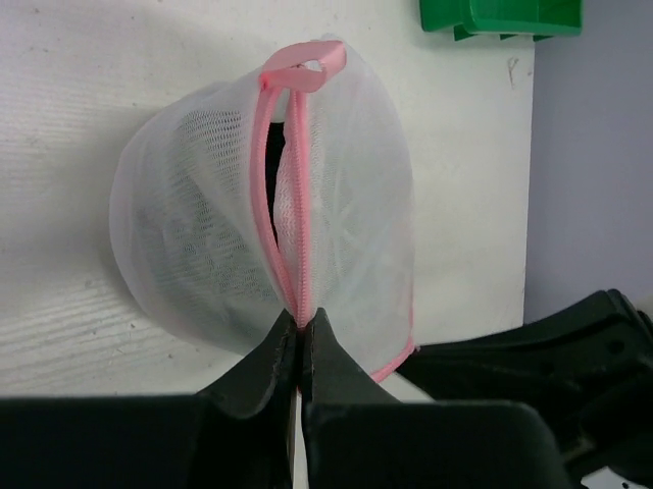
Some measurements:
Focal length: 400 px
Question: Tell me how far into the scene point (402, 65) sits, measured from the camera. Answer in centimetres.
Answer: ~39.6cm

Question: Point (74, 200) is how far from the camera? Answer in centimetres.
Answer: ~20.8cm

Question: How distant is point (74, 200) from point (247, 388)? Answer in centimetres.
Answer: ~18.4cm

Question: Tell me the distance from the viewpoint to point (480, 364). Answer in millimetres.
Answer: ~213mm

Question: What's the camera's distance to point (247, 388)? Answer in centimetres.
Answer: ~7.8cm

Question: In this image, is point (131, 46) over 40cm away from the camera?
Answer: no

